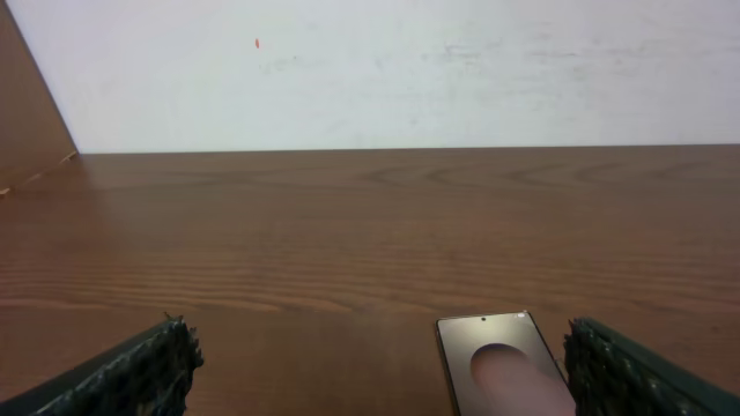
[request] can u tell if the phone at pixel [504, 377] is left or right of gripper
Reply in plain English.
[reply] Compared with the jaws, the phone at pixel [504, 377] is off to the right.
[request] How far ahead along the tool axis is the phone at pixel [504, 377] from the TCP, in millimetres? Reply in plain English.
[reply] The axial distance from the jaws to the phone at pixel [504, 377] is 114 mm.
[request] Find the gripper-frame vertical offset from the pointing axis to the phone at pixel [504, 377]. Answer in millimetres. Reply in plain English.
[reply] The up/down offset of the phone at pixel [504, 377] from the tool axis, in the gripper's frame, is 151 mm down.
